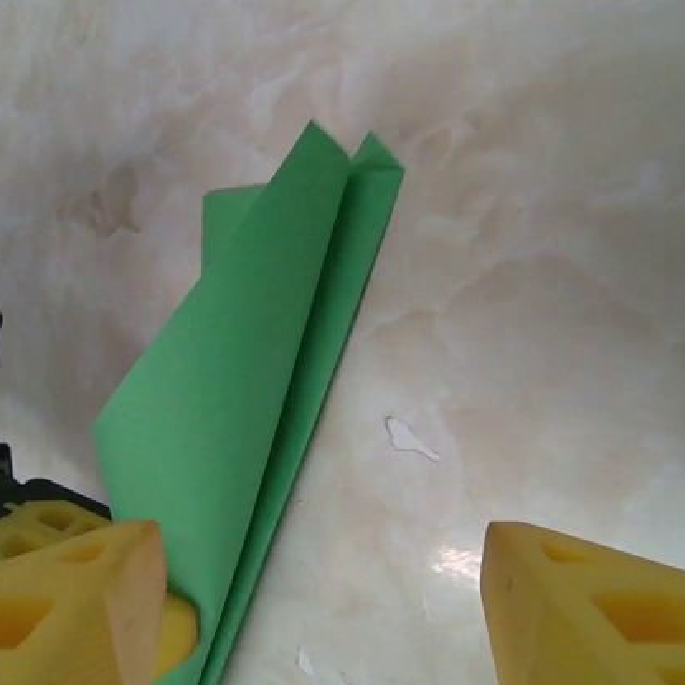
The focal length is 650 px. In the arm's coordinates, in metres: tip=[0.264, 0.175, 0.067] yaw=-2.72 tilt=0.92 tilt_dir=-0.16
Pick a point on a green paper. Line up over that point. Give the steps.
Green paper: at (205, 429)
Going straight down, the gripper lands at: (528, 482)
Error right in the image ~ -0.067 m
Error up in the image ~ 0.007 m
Image right, in the arm's axes = (cos(yaw), sin(yaw)) = (cos(-2.72), sin(-2.72)) = (-0.912, -0.409)
Image up, in the arm's axes = (-sin(yaw), cos(yaw)) = (0.409, -0.912)
Move = error right * image right + error up * image up = -0.067 * (-0.912, -0.409) + 0.007 * (0.409, -0.912) = (0.064, 0.021) m
Goal = tip + move = (0.264, 0.175) + (0.064, 0.021) = (0.328, 0.196) m
Distance to move = sqrt(0.064**2 + 0.021**2) = 0.067 m
Already lined up (within 0.02 m)? 0.067 >= 0.02, so no
